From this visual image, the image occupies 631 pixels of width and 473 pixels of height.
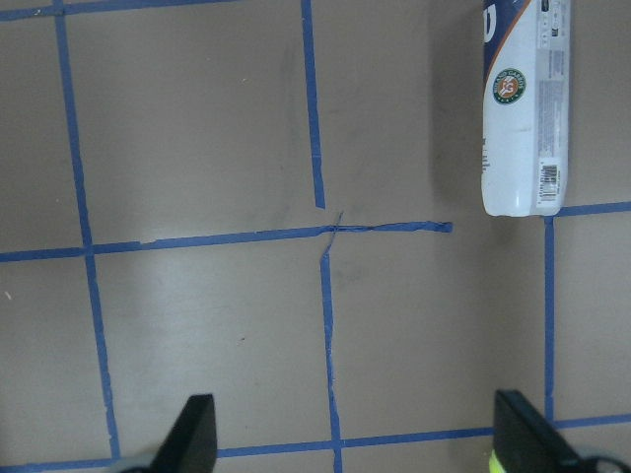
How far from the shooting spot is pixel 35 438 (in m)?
0.501

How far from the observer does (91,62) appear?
452 millimetres

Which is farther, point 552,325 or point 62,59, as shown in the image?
point 552,325

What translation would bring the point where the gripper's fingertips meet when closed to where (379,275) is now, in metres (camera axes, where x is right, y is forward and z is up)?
(0.054, 0.325, 0.018)

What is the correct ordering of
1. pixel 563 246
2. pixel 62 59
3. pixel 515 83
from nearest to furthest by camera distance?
1. pixel 515 83
2. pixel 62 59
3. pixel 563 246

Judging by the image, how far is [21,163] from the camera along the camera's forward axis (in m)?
0.464

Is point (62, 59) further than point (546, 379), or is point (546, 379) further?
point (546, 379)

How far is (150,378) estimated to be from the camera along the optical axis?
1.626 feet

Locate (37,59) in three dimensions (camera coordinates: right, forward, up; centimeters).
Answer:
(-27.6, 45.1, 17.7)

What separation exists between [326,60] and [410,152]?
125 millimetres

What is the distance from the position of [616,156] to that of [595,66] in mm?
94

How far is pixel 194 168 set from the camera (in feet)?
1.535

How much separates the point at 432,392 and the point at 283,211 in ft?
0.844

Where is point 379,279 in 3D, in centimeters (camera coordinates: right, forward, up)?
(6.6, 48.6, -4.4)

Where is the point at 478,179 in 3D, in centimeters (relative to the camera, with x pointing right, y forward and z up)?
(16.8, 47.5, 6.1)

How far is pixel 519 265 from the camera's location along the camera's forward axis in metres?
0.488

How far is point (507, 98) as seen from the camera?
15.90 inches

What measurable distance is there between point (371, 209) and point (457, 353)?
0.185 metres

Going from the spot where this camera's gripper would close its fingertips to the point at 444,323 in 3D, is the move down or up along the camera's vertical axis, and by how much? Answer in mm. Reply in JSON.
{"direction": "down", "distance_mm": 34}

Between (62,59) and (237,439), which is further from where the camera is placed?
(237,439)

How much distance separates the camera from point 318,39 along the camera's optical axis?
454mm

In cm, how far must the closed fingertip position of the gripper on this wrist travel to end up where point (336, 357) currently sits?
34.4

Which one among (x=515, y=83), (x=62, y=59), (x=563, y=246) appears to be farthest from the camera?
(x=563, y=246)

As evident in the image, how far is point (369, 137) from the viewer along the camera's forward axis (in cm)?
46.7

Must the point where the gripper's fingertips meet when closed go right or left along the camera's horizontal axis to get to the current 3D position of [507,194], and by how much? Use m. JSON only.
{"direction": "right", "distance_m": 0.160}

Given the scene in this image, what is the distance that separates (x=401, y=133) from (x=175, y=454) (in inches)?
16.08

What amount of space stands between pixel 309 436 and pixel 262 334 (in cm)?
12.7
